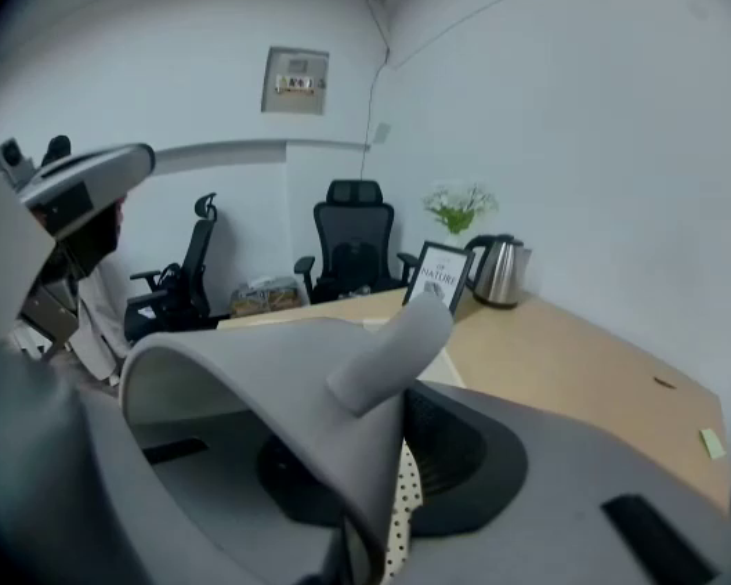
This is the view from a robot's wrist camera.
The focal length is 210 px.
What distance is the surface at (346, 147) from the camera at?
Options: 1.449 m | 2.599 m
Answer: 1.449 m
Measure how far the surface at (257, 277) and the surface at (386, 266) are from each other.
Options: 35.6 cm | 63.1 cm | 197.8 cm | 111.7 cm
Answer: 111.7 cm
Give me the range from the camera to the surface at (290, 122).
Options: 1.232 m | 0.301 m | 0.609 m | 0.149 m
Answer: 1.232 m
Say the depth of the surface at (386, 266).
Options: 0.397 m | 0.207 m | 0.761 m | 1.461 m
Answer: 1.461 m
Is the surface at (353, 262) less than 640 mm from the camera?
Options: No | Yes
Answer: No
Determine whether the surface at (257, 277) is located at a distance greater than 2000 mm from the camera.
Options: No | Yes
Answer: No
